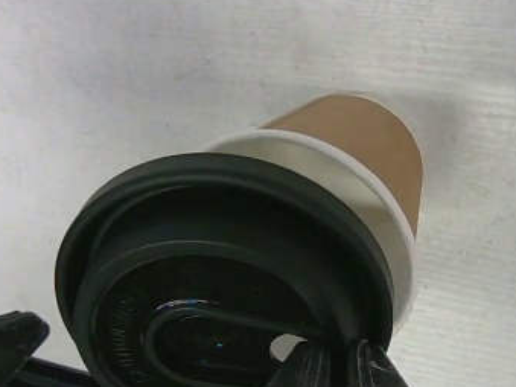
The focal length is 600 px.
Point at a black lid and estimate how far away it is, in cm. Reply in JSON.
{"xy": [215, 296], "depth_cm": 14.1}
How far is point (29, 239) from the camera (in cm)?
35.5
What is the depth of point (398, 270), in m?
0.17
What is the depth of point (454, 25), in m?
0.23
